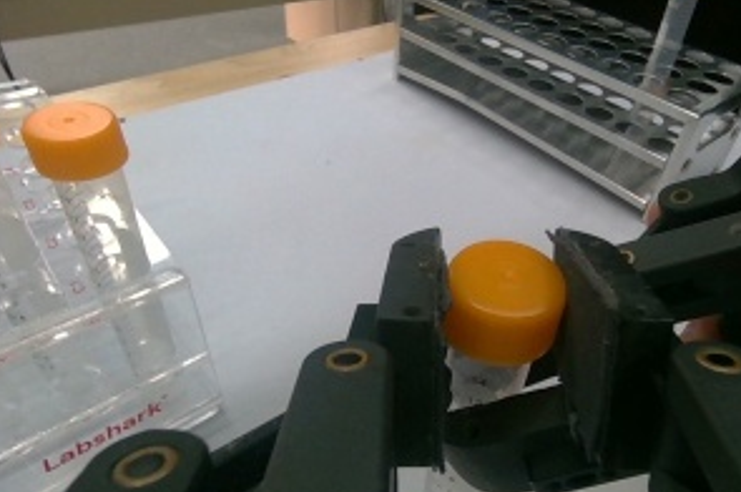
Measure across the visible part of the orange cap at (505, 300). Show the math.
Real size: about 2.4 cm
Endpoints: (499, 365), (511, 242)
Size in the image = sqrt((511 - 499)^2 + (365 - 242)^2) = 124 px
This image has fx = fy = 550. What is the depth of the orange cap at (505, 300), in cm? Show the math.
Distance = focal length * real size / size in the image = 550 * 2.4 / 124 = 10.6 cm
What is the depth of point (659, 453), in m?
0.077
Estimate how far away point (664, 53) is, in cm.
34.8
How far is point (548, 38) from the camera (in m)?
0.353
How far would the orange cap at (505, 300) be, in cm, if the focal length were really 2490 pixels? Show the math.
Distance = focal length * real size / size in the image = 2490 * 2.4 / 124 = 48.2 cm
